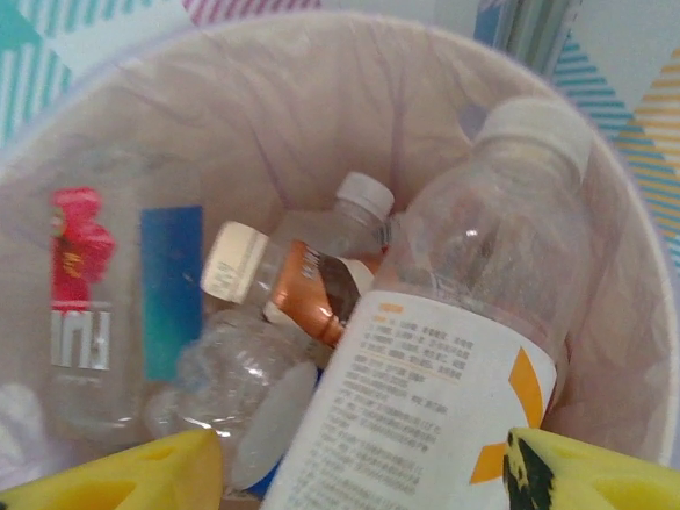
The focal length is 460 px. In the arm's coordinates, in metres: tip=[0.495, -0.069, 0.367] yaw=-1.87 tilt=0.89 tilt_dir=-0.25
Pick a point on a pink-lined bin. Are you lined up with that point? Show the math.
Pink-lined bin: at (280, 81)
Where the gripper would land if lowered straight down: (368, 460)
Offset right in the image ~ -0.043 m
Offset up in the image ~ 0.183 m
Image right, in the arm's axes = (cos(yaw), sin(yaw)) = (cos(-1.87), sin(-1.87)) = (-0.295, -0.956)
Image up, in the arm's axes = (-sin(yaw), cos(yaw)) = (0.956, -0.295)
Move = offset right * image right + offset up * image up = -0.043 * (-0.295, -0.956) + 0.183 * (0.956, -0.295) = (0.188, -0.013) m
Goal = tip + move = (0.495, -0.069) + (0.188, -0.013) = (0.683, -0.082) m
Distance to move = sqrt(0.188**2 + (-0.013)**2) = 0.188 m
Lined up (within 0.02 m)? 0.188 >= 0.02, so no
